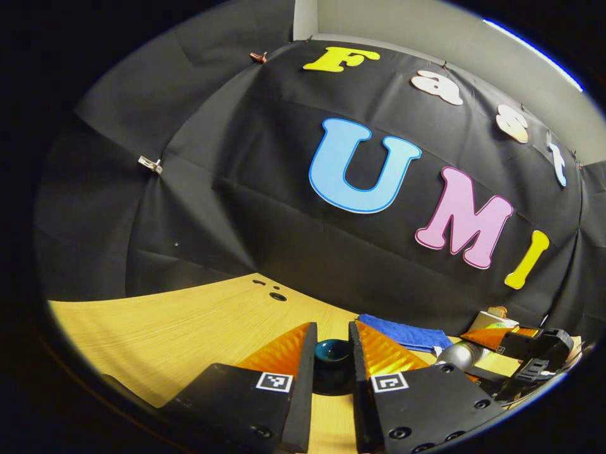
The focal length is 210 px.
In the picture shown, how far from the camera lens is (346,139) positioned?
64.5 centimetres

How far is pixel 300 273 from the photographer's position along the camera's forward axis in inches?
28.00

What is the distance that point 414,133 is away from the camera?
0.602 m

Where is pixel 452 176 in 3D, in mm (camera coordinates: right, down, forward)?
(519, -211, 560)

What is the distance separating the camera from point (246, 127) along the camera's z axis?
26.36 inches

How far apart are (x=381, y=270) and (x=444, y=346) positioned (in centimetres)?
37.0

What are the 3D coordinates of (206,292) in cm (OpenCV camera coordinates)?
(-23.7, 17.1, 42.8)

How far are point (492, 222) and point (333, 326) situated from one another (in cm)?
69.9

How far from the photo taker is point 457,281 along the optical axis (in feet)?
1.810

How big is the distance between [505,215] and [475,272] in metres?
0.293

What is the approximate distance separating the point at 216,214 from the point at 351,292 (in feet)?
1.883

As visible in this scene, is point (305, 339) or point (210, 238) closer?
point (305, 339)

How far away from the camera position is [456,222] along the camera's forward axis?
0.553 m

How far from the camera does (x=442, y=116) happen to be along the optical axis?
0.570 metres

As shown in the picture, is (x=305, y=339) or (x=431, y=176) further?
(x=431, y=176)

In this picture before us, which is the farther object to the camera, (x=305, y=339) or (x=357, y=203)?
(x=357, y=203)

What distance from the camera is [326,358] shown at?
0.101 metres

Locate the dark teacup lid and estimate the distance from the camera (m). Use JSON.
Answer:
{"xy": [333, 354], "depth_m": 0.106}

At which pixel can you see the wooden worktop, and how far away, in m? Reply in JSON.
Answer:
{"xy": [182, 321], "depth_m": 0.262}
